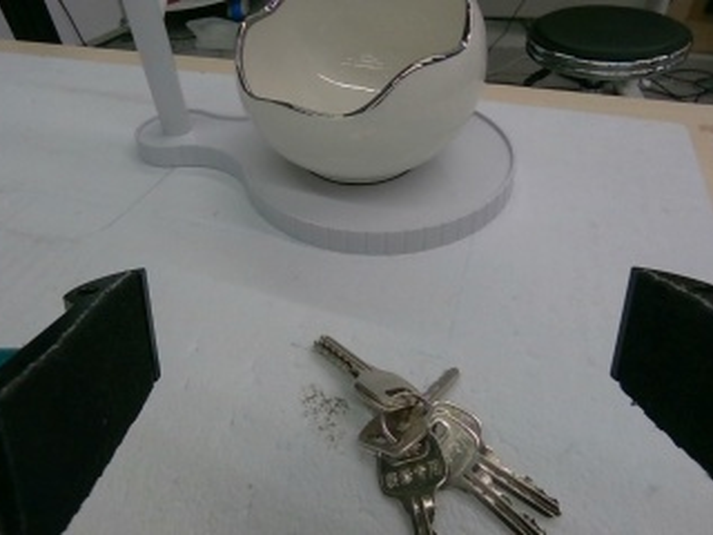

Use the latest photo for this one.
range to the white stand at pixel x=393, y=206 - 268 mm
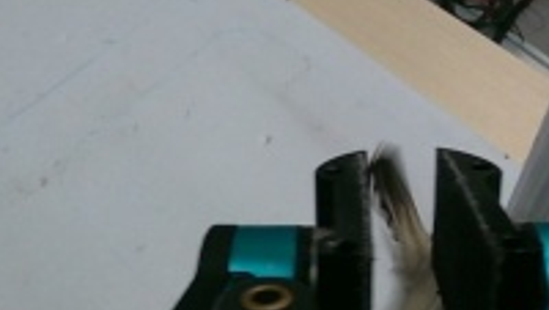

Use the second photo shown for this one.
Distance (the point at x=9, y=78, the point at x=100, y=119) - 85 mm
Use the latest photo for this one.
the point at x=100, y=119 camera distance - 420 mm
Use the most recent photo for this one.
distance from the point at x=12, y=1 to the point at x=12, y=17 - 19 mm
